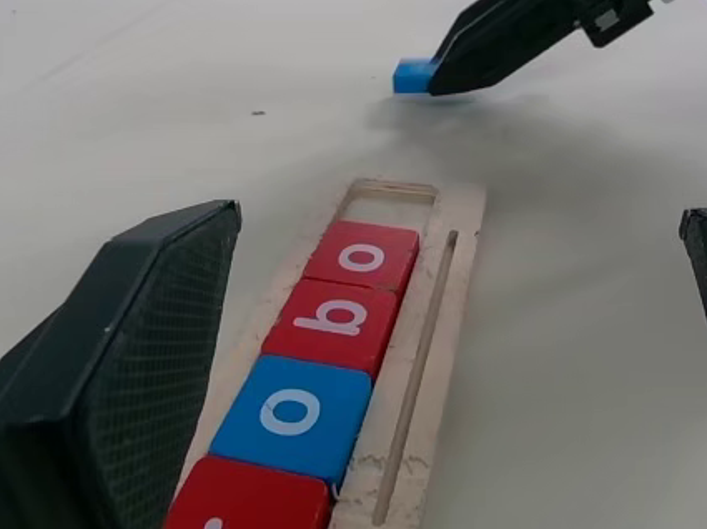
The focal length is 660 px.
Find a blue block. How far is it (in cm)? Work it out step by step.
Location: (295, 416)
Edges: (236, 399), (356, 432)
Span in the image = √((356 − 236)² + (432 − 399)²) = 124 px
Actual span ≈ 3.2 cm
Depth = focal length × actual span / span in the image = 660 × 3.2 / 124 = 17.0 cm
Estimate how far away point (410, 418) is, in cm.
17.4
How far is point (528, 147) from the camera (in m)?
0.309
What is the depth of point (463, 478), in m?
0.163
